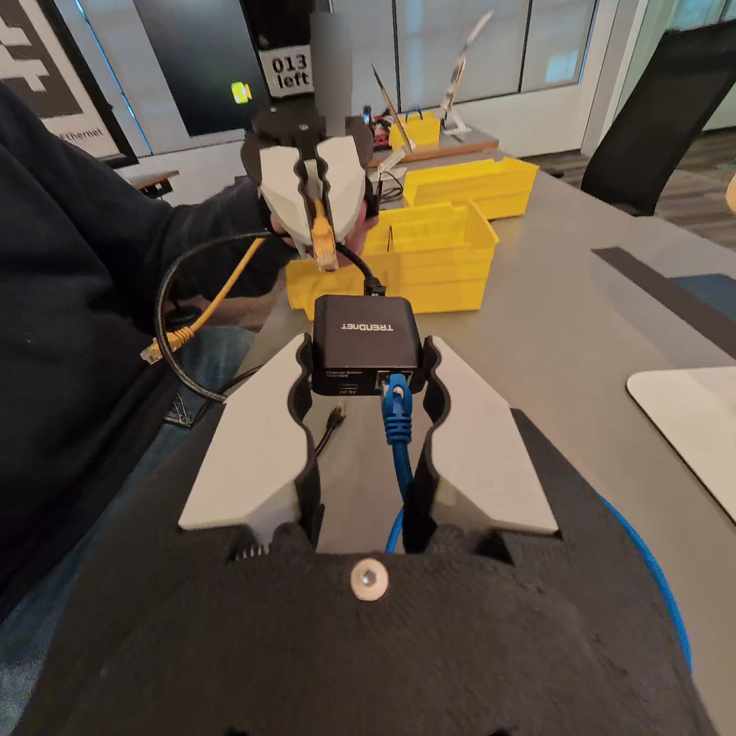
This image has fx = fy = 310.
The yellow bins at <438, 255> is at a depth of 15.7 in.
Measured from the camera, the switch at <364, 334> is 5.7 in away.
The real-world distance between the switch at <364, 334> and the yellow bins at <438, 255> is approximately 11.8 in.
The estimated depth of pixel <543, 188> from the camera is 36.3 in.
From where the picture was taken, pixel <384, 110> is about 157.5 in away.
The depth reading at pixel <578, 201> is 31.4 in.
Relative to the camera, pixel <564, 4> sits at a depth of 137.5 in.
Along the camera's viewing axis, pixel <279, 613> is 1.8 in out.
